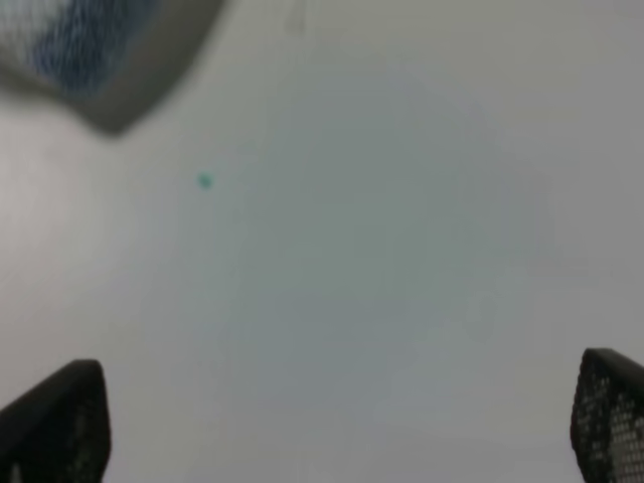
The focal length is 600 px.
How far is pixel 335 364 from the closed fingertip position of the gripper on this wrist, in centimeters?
19.8

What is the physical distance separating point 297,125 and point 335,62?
0.151ft

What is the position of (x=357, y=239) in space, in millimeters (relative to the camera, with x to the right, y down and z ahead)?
(22, -3, 333)

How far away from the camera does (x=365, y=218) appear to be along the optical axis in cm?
33.6

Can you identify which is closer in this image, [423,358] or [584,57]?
[423,358]

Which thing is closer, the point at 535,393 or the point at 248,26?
the point at 535,393

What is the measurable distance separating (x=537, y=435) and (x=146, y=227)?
0.231 meters

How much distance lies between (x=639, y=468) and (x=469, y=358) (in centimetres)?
22.3

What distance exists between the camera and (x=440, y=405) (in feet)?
1.026

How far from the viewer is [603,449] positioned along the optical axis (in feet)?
0.359

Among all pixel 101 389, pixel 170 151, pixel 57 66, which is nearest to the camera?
pixel 101 389

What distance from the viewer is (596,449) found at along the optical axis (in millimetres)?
112

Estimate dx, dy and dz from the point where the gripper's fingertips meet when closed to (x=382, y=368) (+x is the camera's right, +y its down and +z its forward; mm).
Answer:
(29, 33, 196)

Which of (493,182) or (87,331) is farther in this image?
(493,182)

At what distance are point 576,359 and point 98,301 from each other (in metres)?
0.252

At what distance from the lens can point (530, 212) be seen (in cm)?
34.3

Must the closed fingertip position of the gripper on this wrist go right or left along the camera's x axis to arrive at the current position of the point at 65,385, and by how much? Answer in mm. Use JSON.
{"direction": "left", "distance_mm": 47}

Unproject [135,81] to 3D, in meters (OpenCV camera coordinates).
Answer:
(-0.105, -0.094, 0.350)

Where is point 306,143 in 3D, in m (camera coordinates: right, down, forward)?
(-0.007, -0.059, 0.345)

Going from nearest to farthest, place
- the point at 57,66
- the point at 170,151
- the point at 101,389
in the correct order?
the point at 101,389, the point at 57,66, the point at 170,151

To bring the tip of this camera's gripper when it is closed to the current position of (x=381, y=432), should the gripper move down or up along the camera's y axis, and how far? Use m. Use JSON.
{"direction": "down", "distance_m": 0.063}

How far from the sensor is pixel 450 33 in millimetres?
368

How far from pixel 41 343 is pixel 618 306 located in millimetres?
304

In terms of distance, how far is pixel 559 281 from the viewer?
33.4 cm

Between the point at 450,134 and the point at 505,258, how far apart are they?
78 mm

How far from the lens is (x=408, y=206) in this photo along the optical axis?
0.339 metres

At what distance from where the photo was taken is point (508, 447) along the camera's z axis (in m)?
0.310
